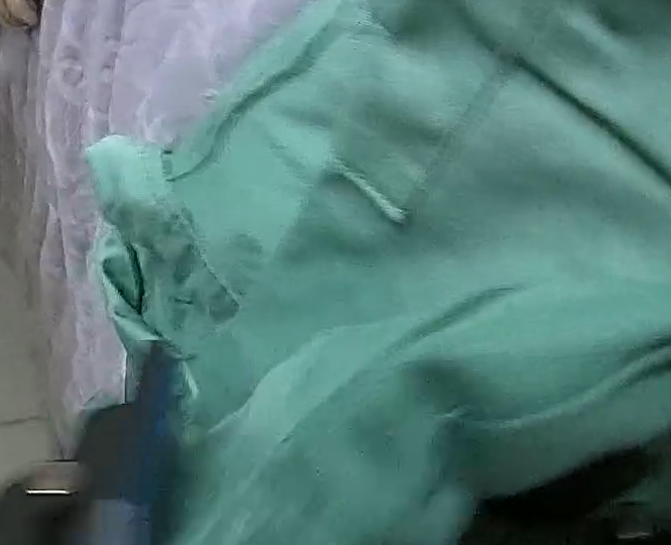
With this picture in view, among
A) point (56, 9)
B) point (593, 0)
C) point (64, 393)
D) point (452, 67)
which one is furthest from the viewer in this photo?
point (64, 393)

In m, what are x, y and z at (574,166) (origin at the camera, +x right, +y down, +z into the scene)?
(0.038, -0.016, 0.091)

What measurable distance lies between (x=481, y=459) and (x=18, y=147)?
82.4cm

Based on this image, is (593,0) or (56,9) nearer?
(593,0)

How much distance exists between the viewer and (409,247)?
0.127 metres

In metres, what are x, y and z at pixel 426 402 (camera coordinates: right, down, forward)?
(0.013, 0.019, 0.089)

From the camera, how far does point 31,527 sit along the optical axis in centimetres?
7.0

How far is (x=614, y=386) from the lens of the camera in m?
0.077

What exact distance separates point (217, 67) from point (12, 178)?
30.76 inches

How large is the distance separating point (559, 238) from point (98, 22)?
0.351 meters

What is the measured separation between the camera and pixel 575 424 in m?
0.080

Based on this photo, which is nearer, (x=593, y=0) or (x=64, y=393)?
(x=593, y=0)

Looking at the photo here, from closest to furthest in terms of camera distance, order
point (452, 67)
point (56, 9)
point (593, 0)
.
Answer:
point (593, 0) → point (452, 67) → point (56, 9)

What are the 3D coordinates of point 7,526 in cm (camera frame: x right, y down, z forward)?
(-4.2, 3.5, 7.0)

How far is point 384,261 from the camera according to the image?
13.4 cm

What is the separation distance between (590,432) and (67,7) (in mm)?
457

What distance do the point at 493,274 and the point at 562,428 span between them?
0.116 ft

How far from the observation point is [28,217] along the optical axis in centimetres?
72.3

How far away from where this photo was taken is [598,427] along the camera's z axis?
0.260ft

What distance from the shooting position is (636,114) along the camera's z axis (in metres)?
0.080

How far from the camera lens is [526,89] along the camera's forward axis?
94mm
